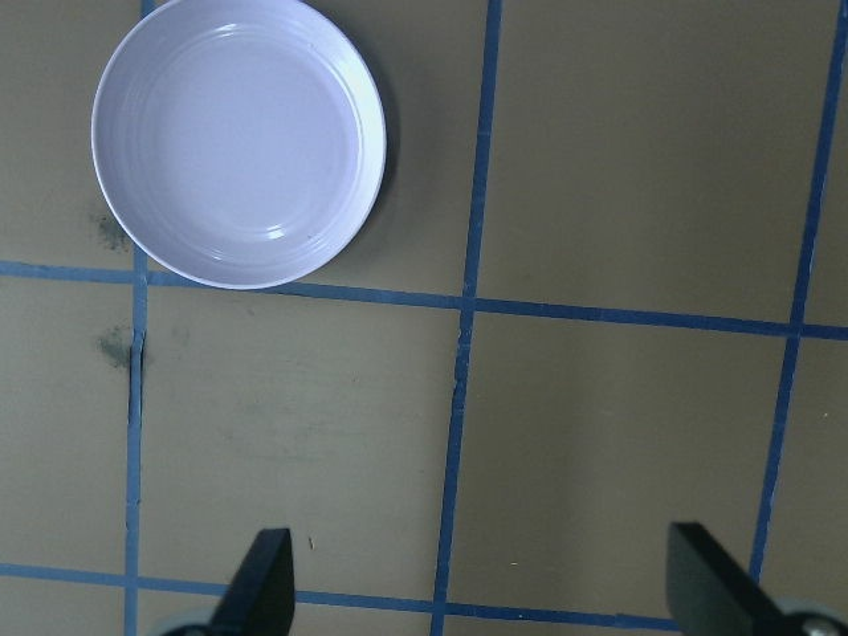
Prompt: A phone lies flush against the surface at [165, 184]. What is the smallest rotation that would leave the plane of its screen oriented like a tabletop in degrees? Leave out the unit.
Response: 13

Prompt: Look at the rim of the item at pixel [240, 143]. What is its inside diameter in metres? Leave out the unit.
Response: 0.187

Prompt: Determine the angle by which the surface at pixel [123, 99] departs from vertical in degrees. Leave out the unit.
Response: 53

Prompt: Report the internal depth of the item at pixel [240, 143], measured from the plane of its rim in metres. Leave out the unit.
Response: 0.022

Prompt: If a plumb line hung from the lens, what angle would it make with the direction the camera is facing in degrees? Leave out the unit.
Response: 7

